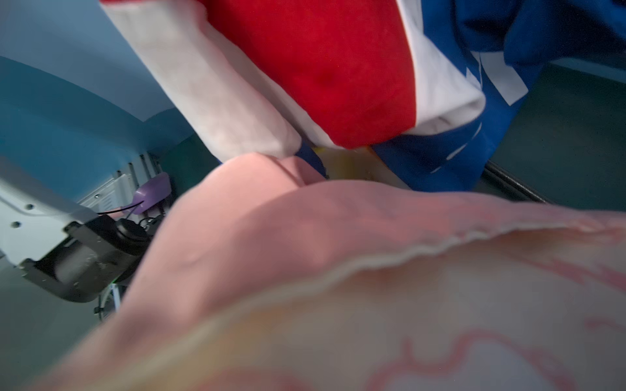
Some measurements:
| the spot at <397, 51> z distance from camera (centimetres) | 11.0 |
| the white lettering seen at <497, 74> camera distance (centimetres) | 25.6 |
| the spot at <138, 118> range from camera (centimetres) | 50.4 |
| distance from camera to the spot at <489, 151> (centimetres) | 28.9 |
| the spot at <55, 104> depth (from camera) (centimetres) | 41.5 |
